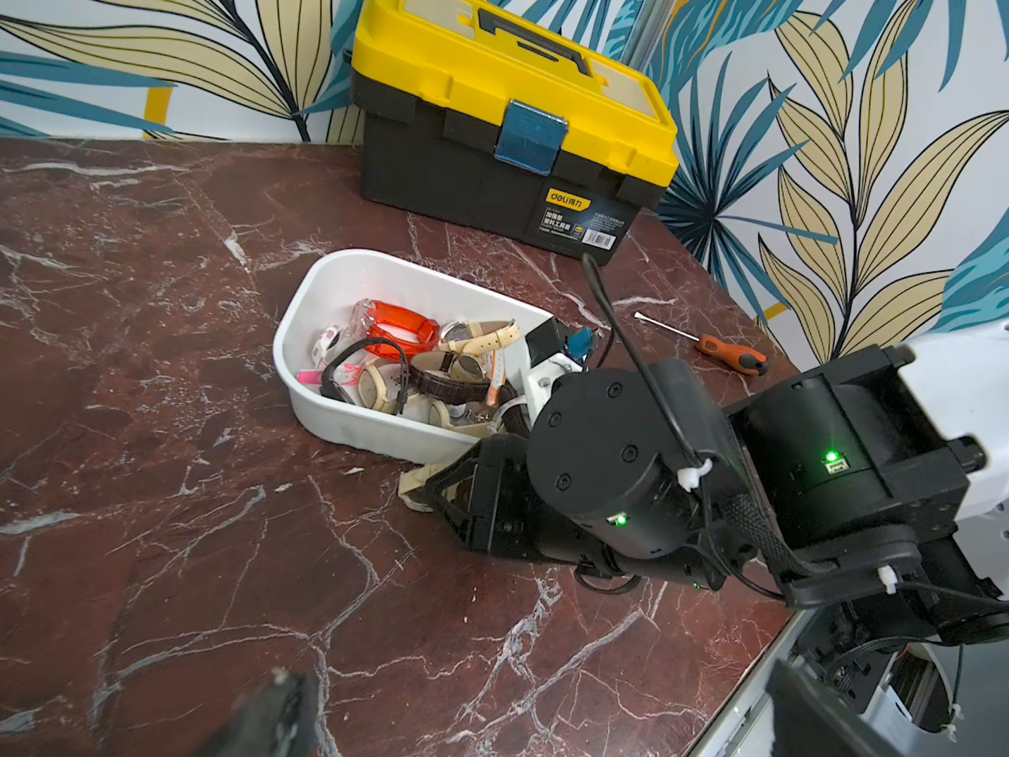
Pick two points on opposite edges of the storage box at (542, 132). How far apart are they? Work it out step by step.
Real size ≈ 34.9 cm
Edge pixels: (353, 79), (675, 170)
Size in the image = sqrt((675 - 353)^2 + (170 - 79)^2) = 335 px
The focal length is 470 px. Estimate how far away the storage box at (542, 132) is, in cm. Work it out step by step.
Depth = focal length * real size / size in the image = 470 * 34.9 / 335 = 49.0 cm
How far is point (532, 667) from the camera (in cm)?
34.0
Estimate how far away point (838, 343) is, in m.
0.71
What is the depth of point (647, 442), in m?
0.17
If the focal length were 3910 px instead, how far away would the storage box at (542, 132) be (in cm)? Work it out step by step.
Depth = focal length * real size / size in the image = 3910 * 34.9 / 335 = 407.3 cm
